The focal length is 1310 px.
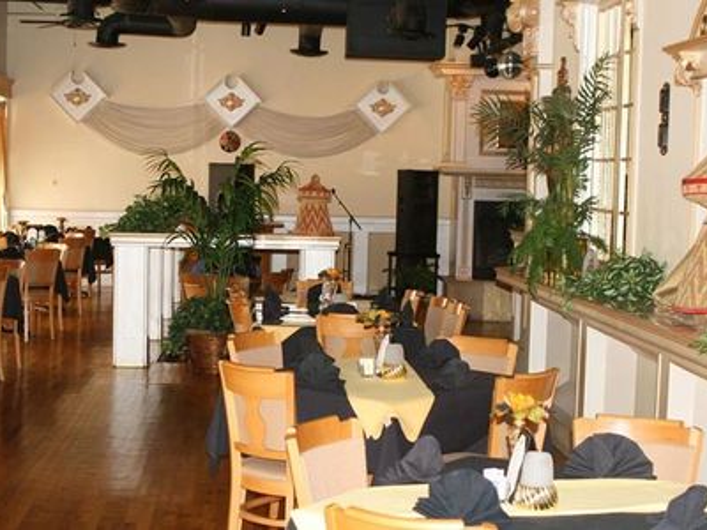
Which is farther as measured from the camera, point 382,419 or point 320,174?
point 320,174

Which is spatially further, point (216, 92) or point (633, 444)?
point (216, 92)

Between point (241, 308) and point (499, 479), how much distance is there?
4748mm

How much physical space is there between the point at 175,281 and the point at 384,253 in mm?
6037

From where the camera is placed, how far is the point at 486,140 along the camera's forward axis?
18031 millimetres

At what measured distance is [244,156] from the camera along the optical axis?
11122 millimetres

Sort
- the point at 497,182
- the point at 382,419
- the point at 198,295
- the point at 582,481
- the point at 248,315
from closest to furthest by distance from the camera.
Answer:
the point at 582,481 → the point at 382,419 → the point at 248,315 → the point at 198,295 → the point at 497,182

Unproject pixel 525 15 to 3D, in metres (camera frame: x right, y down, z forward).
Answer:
(1.25, -1.82, 9.63)

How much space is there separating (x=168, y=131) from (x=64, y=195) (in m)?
1.79

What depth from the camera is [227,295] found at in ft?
36.8

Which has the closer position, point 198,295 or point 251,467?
point 251,467

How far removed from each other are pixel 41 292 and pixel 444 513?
10032mm

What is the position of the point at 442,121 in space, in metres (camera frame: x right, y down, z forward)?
(1.28, -2.07, 18.86)

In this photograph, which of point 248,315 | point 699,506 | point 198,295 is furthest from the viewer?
point 198,295

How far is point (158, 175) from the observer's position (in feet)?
62.8

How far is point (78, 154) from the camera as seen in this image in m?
18.9

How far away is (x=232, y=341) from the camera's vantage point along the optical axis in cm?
594

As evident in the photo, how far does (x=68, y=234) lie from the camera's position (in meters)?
17.2

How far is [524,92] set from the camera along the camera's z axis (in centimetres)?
1822

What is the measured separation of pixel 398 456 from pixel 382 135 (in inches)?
568

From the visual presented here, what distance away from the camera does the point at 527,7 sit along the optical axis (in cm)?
962

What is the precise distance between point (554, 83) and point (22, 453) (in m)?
4.47

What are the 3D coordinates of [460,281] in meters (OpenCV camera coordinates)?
(1.40, 0.22, 17.30)
